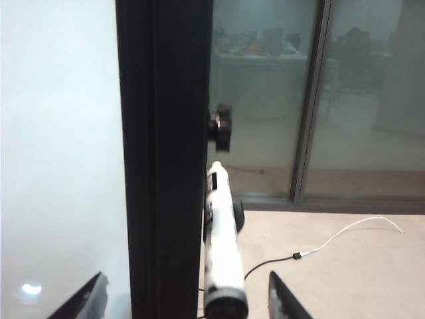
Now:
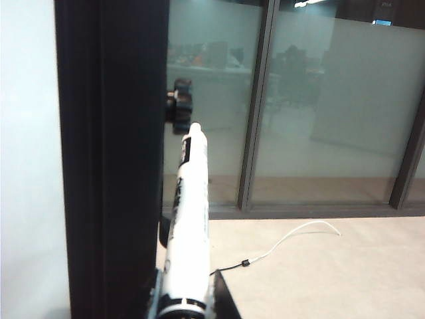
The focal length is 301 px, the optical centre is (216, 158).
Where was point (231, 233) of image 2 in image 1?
[282, 224]
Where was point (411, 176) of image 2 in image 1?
out of view
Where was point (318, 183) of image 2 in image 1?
[380, 177]
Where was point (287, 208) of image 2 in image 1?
[344, 201]
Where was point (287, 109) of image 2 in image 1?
[346, 97]
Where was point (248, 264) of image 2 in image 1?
[300, 257]
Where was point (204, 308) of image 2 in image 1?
moved
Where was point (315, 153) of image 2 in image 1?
[377, 144]
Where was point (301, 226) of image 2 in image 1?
[358, 222]
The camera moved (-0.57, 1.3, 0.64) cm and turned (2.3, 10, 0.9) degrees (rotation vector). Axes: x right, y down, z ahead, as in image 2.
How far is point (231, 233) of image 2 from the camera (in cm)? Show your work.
Match in image 1: (282, 224)
Lens distortion: small
Without the rotation = (282, 224) rotated by (-2.3, -10, -0.9) degrees = (230, 235)
Shift in y = 235 - 233 = 2 px, too small to triangulate
Estimated depth ≈ 167.8 cm
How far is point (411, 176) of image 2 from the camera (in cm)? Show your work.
Match in image 1: out of view, so can't triangulate
Estimated depth ≈ 189.2 cm
